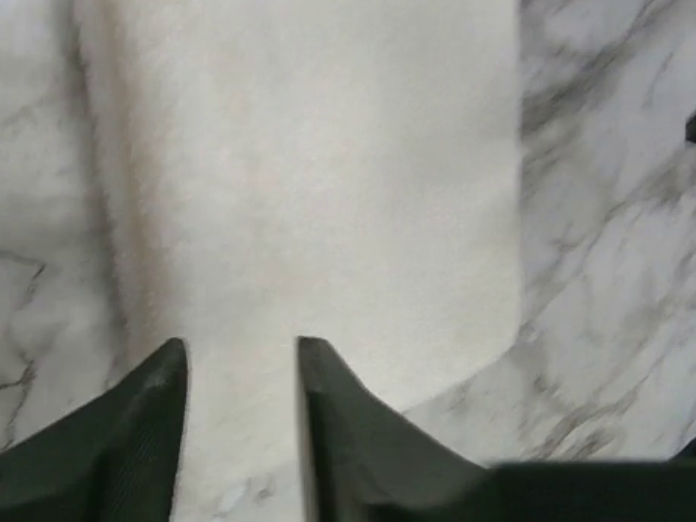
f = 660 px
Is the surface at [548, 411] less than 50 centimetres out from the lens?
yes
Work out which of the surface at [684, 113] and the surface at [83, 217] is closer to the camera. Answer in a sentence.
The closer one is the surface at [83, 217].
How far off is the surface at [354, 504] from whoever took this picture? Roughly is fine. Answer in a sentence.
The depth is 8 centimetres.
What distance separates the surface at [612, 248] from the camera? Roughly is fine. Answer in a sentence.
The camera is 35 centimetres from the surface at [612, 248].
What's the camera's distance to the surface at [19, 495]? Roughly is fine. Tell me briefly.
6 centimetres, roughly.
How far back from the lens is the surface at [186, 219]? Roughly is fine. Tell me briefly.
Estimated at 17 centimetres.
